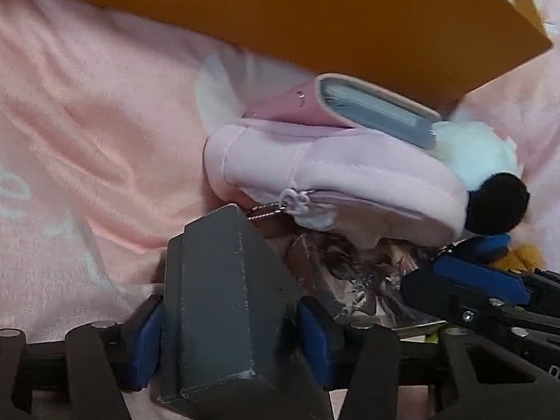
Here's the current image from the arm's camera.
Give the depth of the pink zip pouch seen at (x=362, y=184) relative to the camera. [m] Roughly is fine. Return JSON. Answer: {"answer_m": 0.17}
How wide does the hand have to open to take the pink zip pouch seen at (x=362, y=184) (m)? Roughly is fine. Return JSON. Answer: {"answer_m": 0.05}
